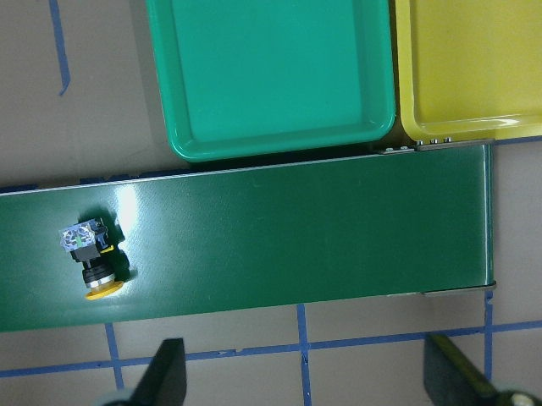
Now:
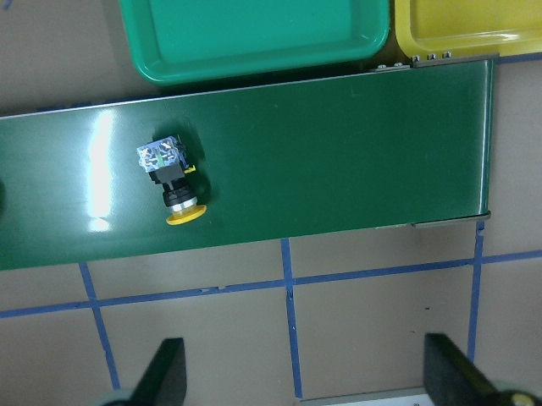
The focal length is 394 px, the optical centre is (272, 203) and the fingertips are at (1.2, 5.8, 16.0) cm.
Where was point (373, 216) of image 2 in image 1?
[379, 285]
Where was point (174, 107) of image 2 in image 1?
[193, 184]
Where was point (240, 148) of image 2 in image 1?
[255, 221]
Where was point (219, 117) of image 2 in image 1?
[236, 194]
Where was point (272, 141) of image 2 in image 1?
[284, 215]
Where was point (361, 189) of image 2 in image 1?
[369, 260]
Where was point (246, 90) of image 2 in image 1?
[263, 169]
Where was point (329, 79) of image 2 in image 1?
[338, 160]
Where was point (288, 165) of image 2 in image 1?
[300, 237]
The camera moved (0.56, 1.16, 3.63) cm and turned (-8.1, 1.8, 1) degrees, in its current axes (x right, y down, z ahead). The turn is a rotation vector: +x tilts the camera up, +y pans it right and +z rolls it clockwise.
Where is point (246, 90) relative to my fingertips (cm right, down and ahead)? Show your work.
In image 1: (263, 169)
Lens distortion: small
With the camera's turn undone = (263, 169) rotated by (8.1, -1.8, -1) degrees = (249, 112)
Shift in y = 112 - 90 = 22 px
Pixels from centre = 112 - 203 = -91 px
Depth = (focal length * move down - pixels from centre * move ahead) / shift = (394 * 1.16 - (-91) * 3.63) / 22 = (457.04 - (-330.33)) / 22 = 787.37 / 22 = 35.8 cm
Right of the camera = (x - centre x) * depth / focal length = (246 - 272) * 35.8 / 394 = -2.4 cm
Down from the camera = (y - centre y) * depth / focal length = (90 - 203) * 35.8 / 394 = -10.3 cm
From the fingertips = (right, down, depth) - fingertips = (-2.4, -10.3, 35.8) - (1.2, 5.8, 16.0) = (-3.6, -16.1, 19.8) cm
Between the fingers? no
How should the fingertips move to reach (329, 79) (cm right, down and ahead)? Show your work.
In image 1: (338, 160)
Lens distortion: small
With the camera's turn undone = (338, 160) rotated by (8.1, -1.8, -1) degrees = (326, 102)
Shift in y = 102 - 79 = 23 px
Pixels from centre = 102 - 203 = -101 px
Depth = (focal length * move down - pixels from centre * move ahead) / shift = (394 * 1.16 - (-101) * 3.63) / 23 = (457.04 - (-366.63)) / 23 = 823.67 / 23 = 35.8 cm
Right of the camera = (x - centre x) * depth / focal length = (329 - 272) * 35.8 / 394 = 5.2 cm
Down from the camera = (y - centre y) * depth / focal length = (79 - 203) * 35.8 / 394 = -11.3 cm
From the fingertips = (right, down, depth) - fingertips = (5.2, -11.3, 35.8) - (1.2, 5.8, 16.0) = (4.0, -17.1, 19.8) cm
Between the fingers? no
